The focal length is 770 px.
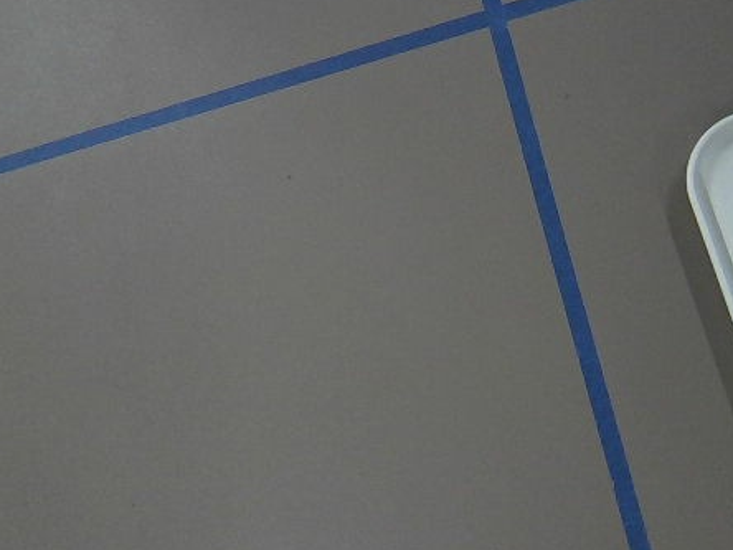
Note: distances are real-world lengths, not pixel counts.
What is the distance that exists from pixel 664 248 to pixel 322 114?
0.197 m

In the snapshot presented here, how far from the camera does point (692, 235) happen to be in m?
0.381

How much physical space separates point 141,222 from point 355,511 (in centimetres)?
20.2

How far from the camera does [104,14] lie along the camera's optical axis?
46.6 cm

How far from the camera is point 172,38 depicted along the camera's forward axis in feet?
1.492

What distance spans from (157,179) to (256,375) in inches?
5.06

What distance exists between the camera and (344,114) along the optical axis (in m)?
0.428

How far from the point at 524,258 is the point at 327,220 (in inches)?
4.30

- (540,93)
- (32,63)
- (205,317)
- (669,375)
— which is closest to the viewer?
(669,375)

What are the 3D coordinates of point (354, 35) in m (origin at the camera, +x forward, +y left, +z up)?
(0.430, 0.007, 0.136)

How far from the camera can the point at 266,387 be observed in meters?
0.424

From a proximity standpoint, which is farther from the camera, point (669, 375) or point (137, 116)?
point (137, 116)

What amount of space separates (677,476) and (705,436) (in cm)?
2.4

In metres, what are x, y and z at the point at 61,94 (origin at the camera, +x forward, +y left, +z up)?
(0.468, 0.184, 0.109)

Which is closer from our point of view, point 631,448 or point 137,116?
point 631,448

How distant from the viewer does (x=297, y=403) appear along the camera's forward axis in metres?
0.419

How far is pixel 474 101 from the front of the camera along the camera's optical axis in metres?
0.412

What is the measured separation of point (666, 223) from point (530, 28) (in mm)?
127

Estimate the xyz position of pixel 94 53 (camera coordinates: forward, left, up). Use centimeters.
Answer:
(46.5, 16.4, 13.4)

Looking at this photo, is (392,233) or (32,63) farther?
(32,63)

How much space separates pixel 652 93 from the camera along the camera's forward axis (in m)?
0.392

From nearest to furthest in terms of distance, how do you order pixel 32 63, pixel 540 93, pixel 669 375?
pixel 669 375 < pixel 540 93 < pixel 32 63

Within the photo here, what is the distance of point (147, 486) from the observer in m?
0.434
